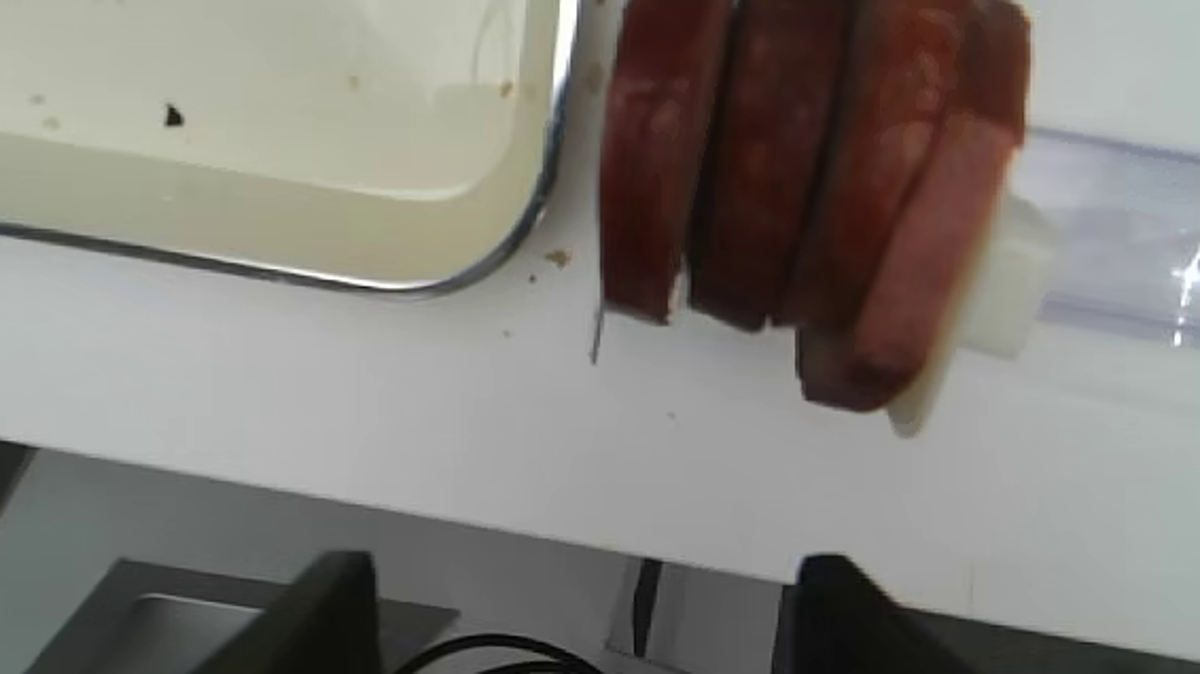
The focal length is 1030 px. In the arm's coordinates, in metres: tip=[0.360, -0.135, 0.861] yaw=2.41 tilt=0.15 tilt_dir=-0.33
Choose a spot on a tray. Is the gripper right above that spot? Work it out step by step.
Tray: at (355, 37)
Going straight down, the gripper lands at: (650, 314)
Error right in the image: about -0.055 m
Error up in the image: about 0.052 m
Image right, in the arm's axes = (cos(yaw), sin(yaw)) = (cos(2.41), sin(2.41)) = (-0.744, 0.668)
Image up, in the arm's axes = (-sin(yaw), cos(yaw)) = (-0.668, -0.744)
Move = error right * image right + error up * image up = -0.055 * (-0.744, 0.668) + 0.052 * (-0.668, -0.744) = (0.006, -0.075) m
New position = tip + move = (0.360, -0.135) + (0.006, -0.075) = (0.366, -0.210) m
Distance to move = sqrt(0.006^2 + (-0.075)^2) = 0.075 m
Lined up (within 0.02 m)? 0.075 >= 0.02, so no
